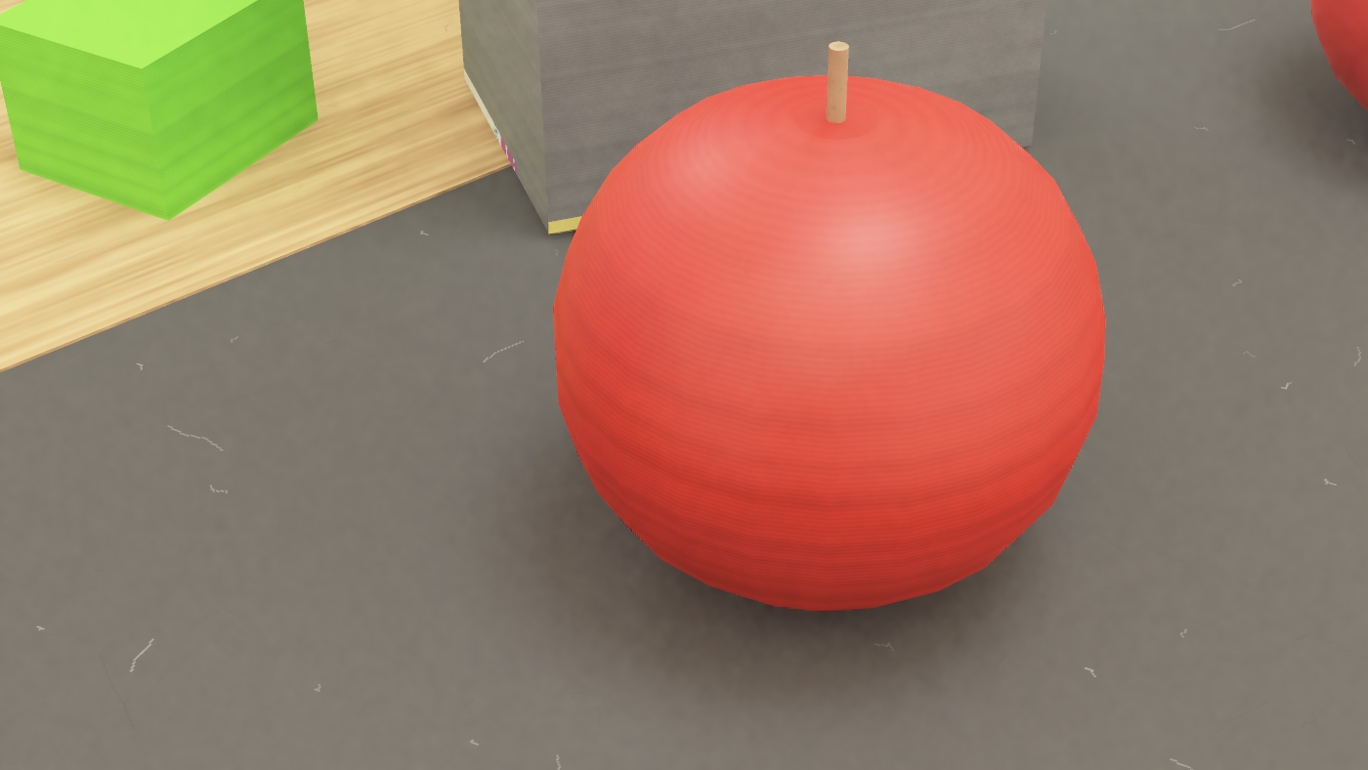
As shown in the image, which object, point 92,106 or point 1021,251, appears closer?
point 1021,251

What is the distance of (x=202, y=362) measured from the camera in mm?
344

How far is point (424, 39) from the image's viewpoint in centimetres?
43.6

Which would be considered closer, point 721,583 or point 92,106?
point 721,583

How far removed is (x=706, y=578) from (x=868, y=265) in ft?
0.167

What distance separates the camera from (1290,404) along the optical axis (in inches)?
13.11

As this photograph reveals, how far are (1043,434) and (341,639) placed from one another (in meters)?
0.101

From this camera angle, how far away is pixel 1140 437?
326mm

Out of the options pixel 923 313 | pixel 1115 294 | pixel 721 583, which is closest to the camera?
pixel 923 313

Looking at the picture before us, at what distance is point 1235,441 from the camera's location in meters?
0.325

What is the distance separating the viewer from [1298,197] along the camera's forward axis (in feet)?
1.260

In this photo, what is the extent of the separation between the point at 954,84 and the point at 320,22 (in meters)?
0.141

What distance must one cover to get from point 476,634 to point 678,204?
0.070 meters

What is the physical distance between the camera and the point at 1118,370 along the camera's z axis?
1.118ft

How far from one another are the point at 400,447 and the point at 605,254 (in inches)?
2.83

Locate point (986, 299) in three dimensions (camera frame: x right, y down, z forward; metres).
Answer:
(0.037, -0.010, 0.255)

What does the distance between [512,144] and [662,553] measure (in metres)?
0.131

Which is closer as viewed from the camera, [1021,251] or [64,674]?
[1021,251]

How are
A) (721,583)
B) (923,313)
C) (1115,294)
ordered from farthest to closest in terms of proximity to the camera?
(1115,294) → (721,583) → (923,313)

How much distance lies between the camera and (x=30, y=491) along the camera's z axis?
1.041ft

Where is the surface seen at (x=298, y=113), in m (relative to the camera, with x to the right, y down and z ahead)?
(-0.074, -0.052, 0.402)

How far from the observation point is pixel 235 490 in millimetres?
317

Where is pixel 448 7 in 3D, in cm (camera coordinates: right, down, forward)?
(-5.0, -8.1, 44.8)
